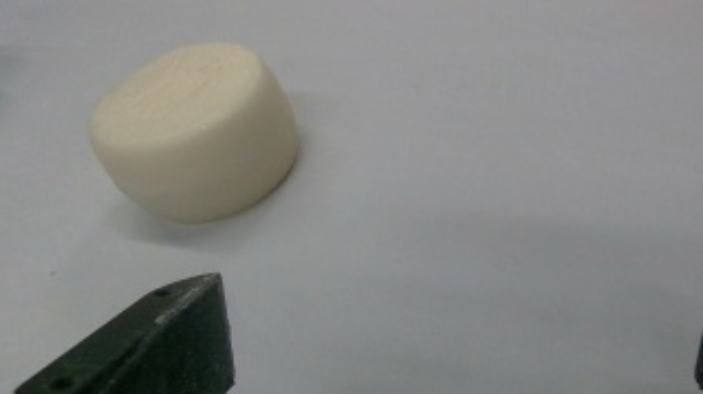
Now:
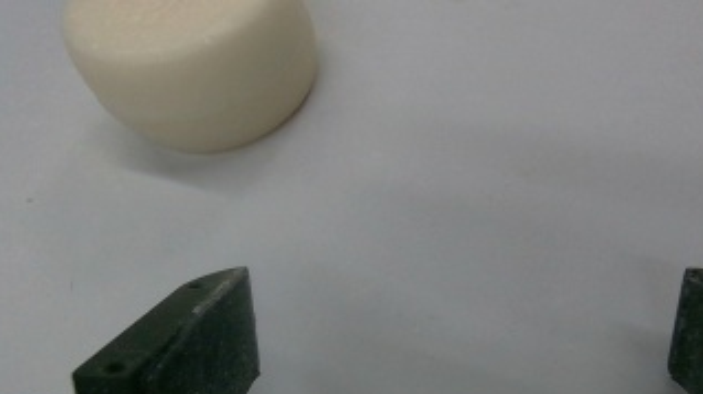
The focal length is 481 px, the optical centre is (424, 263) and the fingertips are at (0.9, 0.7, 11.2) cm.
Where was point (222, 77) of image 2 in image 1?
[215, 155]
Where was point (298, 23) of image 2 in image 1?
[279, 110]
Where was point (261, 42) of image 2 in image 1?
[247, 126]
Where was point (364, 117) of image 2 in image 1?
[339, 183]
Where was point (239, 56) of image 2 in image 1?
[229, 137]
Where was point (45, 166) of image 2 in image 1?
[67, 244]
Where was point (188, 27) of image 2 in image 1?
[188, 118]
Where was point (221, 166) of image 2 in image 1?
[216, 232]
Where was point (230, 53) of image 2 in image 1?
[221, 136]
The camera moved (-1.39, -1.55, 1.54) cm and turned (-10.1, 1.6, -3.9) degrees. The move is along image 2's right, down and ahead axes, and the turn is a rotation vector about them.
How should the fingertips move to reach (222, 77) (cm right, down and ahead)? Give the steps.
Match in image 1: (215, 155)
Lens distortion: small
Without the rotation = (215, 155) rotated by (10.1, -1.6, 3.9) degrees = (197, 43)
Shift in y = 43 - 77 = -34 px
Pixels from centre = 43 - 263 = -220 px
Depth = (focal length * move down - pixels from centre * move ahead) / shift = (481 * (-1.55) - (-220) * 1.54) / (-34) = (-745.55 - (-338.8)) / (-34) = -406.75 / (-34) = 12.0 cm
Right of the camera = (x - centre x) * depth / focal length = (222 - 424) * 12.0 / 481 = -5.0 cm
Down from the camera = (y - centre y) * depth / focal length = (77 - 263) * 12.0 / 481 = -4.6 cm
From the fingertips = (right, down, depth) - fingertips = (-5.0, -4.6, 12.0) - (0.9, 0.7, 11.2) = (-5.9, -5.3, 0.8) cm
Between the fingers? no
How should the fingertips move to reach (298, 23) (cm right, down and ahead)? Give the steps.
Match in image 1: (279, 110)
Lens distortion: small
Without the rotation = (279, 110) rotated by (10.1, -1.6, 3.9) degrees = (267, -3)
Shift in x = 267 - 298 = -31 px
Pixels from centre = 267 - 424 = -157 px
Depth = (focal length * move right - pixels from centre * move ahead) / shift = (481 * (-1.39) - (-157) * 1.54) / (-31) = (-668.59 - (-241.78)) / (-31) = -426.81 / (-31) = 13.8 cm
Right of the camera = (x - centre x) * depth / focal length = (298 - 424) * 13.8 / 481 = -3.6 cm
Down from the camera = (y - centre y) * depth / focal length = (23 - 263) * 13.8 / 481 = -6.9 cm
From the fingertips = (right, down, depth) - fingertips = (-3.6, -6.9, 13.8) - (0.9, 0.7, 11.2) = (-4.5, -7.6, 2.6) cm
Between the fingers? no
